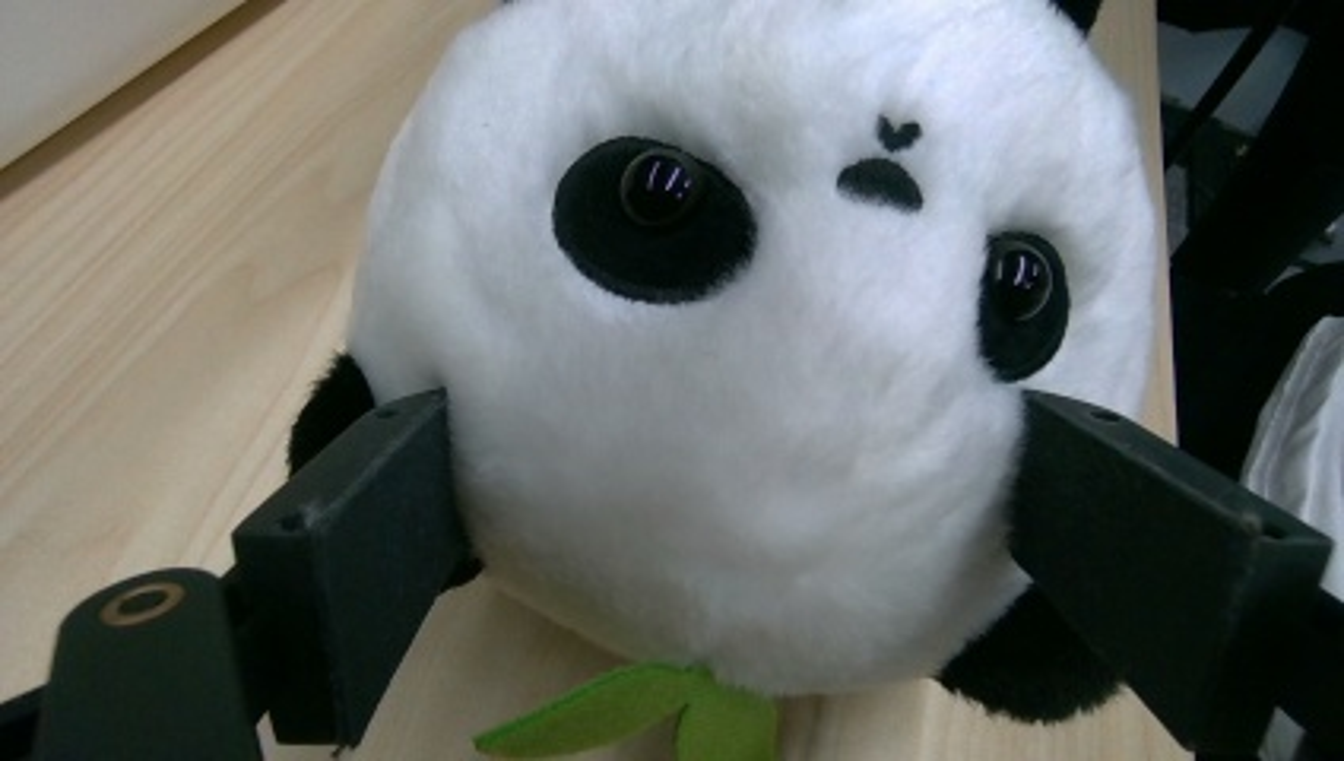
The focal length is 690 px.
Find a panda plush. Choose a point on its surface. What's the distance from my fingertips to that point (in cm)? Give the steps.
Where the fingertips would meet: at (730, 426), depth: about 11.4 cm
Panda plush: at (762, 220), depth: about 8.1 cm
Ahead = object depth - fingertip depth = 8.1 - 11.4 = -3.3 cm
Right of the fingertips: about 0.1 cm
Down from the fingertips: about -2.6 cm
Distance = sqrt(ahead^2 + right^2 + down^2) = sqrt((-3.3)^2 + 0.1^2 + (-2.6)^2) = 4.2 cm
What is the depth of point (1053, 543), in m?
0.081
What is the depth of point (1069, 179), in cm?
8.1
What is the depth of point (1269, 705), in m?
0.062
